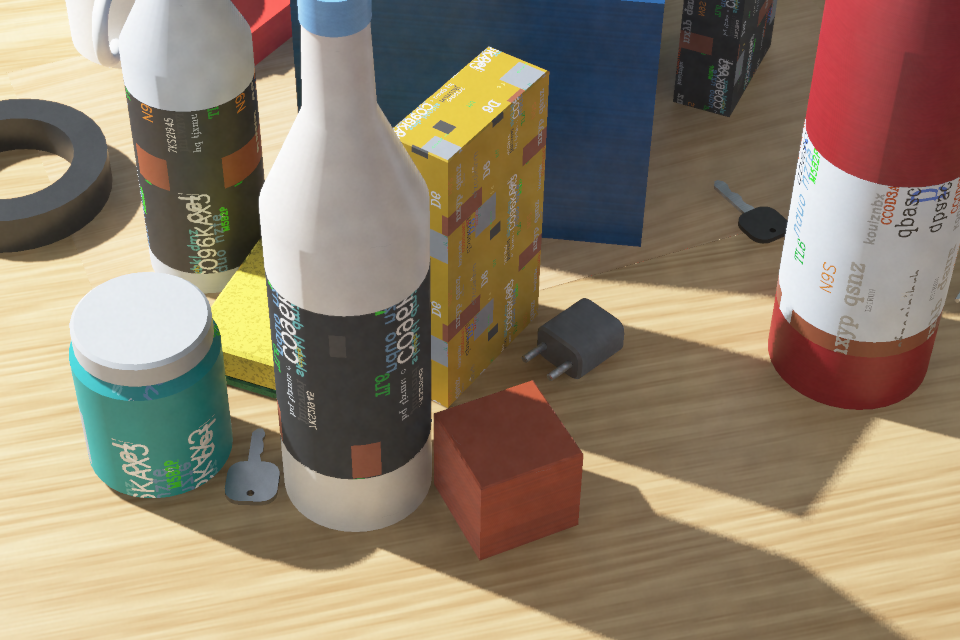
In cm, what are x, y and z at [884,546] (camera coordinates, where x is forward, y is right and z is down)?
(92.5, 20.2, 11.3)

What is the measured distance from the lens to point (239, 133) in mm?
987

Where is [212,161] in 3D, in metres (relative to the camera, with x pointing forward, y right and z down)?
(0.987, -0.143, -0.085)

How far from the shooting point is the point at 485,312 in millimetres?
978

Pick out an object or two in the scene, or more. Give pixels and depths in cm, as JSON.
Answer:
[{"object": "jar", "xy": [150, 384], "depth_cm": 88.2}]

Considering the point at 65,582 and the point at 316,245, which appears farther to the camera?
the point at 65,582

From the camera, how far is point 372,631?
0.883 meters

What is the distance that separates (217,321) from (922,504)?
1.253 feet

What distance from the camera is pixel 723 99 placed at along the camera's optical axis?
1165 millimetres

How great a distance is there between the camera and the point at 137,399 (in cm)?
88.4

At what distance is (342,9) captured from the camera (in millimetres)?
738

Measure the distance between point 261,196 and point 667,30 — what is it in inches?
19.50

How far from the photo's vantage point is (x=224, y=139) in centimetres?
98.1

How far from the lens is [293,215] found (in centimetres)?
79.8

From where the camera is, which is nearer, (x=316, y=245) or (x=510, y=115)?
(x=316, y=245)

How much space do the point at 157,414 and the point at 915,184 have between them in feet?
1.246

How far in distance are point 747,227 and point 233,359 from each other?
12.53 inches

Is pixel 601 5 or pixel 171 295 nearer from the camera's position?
pixel 171 295
